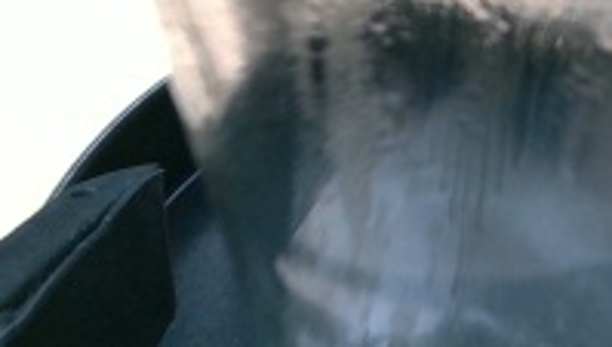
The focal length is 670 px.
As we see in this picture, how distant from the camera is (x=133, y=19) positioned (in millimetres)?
311

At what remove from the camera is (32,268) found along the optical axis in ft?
0.23

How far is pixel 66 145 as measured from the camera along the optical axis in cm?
25.9

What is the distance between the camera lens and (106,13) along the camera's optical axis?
31.6 cm

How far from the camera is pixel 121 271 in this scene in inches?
3.20

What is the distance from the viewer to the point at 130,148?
20.6 centimetres

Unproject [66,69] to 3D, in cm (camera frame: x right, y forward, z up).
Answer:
(-9.6, 29.0, 4.3)

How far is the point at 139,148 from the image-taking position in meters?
0.21

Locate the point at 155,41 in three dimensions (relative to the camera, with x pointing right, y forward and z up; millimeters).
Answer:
(-64, 299, 57)

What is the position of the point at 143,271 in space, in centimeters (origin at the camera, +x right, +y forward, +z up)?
(-1.9, 8.7, -1.2)

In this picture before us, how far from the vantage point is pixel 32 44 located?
0.996ft

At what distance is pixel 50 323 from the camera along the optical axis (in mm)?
69
